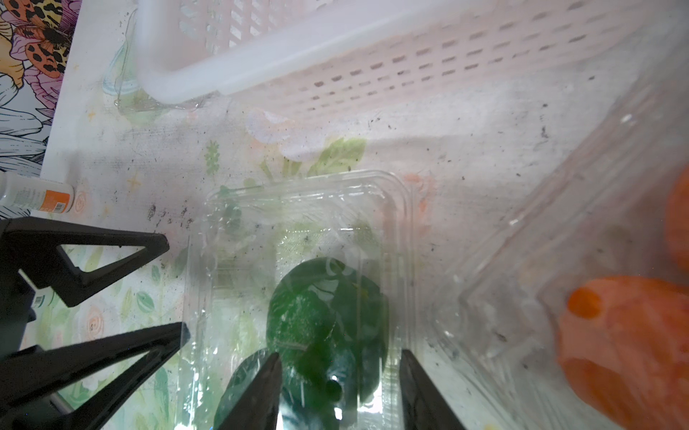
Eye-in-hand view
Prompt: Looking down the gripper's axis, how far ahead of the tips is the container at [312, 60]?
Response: About 4.4 cm.

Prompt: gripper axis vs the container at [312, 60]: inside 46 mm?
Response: No.

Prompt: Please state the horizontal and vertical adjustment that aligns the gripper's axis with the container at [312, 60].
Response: Left by 1.1 cm, up by 9.9 cm.

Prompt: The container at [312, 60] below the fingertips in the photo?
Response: No.

